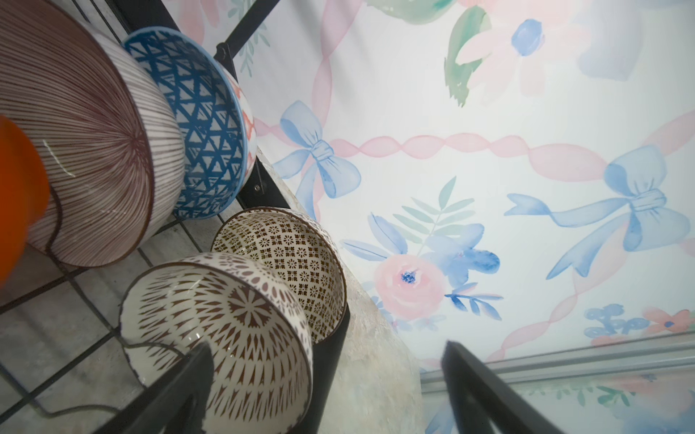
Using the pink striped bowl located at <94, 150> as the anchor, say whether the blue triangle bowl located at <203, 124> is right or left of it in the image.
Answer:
Right.
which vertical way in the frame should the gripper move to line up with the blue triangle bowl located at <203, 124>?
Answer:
Up.
